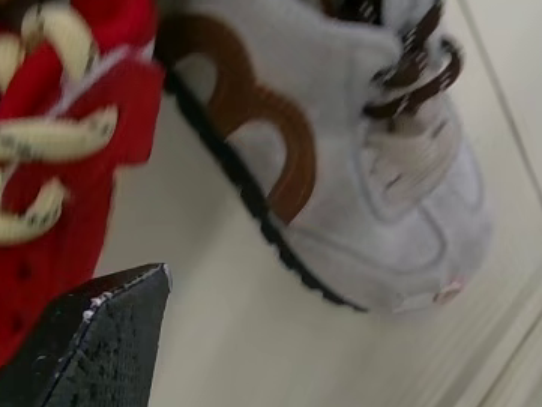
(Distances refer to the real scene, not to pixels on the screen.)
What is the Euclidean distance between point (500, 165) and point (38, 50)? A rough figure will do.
I get 21 cm.
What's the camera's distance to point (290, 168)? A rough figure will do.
16 cm.
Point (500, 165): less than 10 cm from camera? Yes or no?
No.
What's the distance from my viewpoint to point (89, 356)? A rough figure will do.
Around 7 cm.
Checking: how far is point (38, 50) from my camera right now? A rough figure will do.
Its depth is about 10 cm.
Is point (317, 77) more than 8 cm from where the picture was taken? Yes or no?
Yes.
